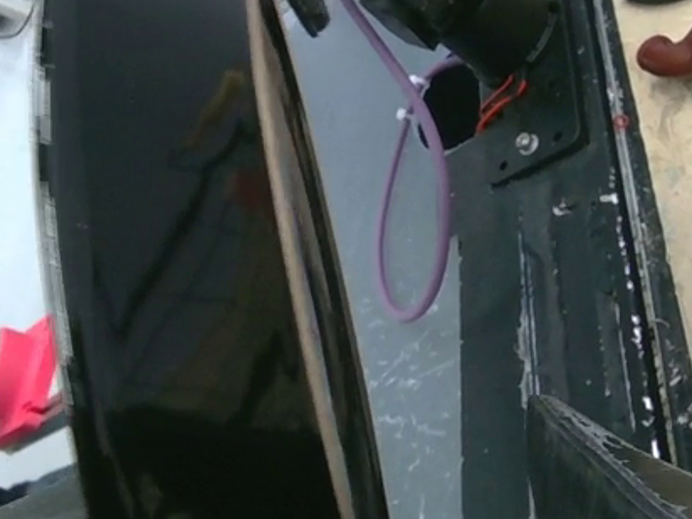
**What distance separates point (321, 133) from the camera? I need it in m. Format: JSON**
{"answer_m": 0.659}

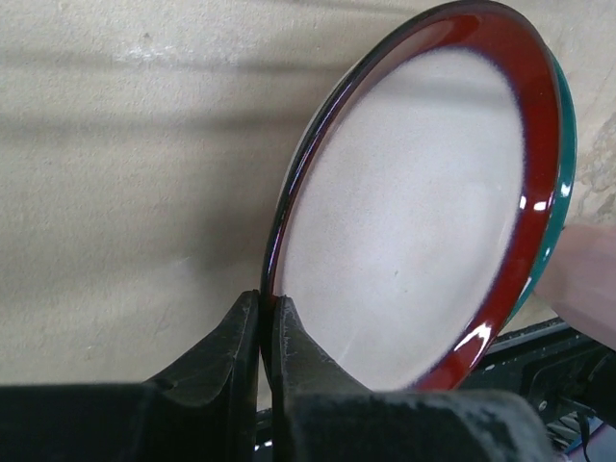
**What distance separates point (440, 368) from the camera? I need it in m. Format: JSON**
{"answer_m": 0.246}

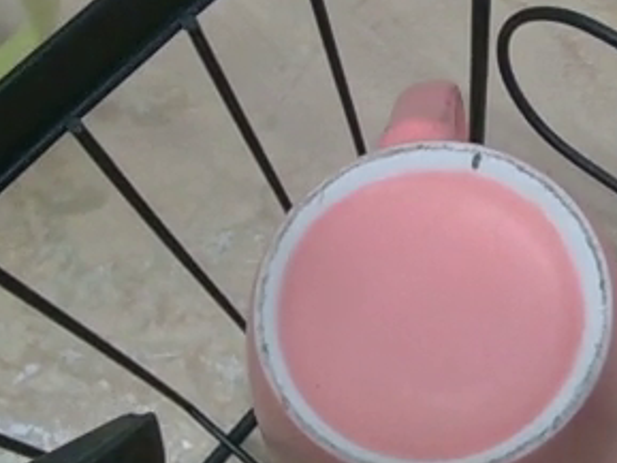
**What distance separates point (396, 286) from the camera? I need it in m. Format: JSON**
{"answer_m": 0.150}

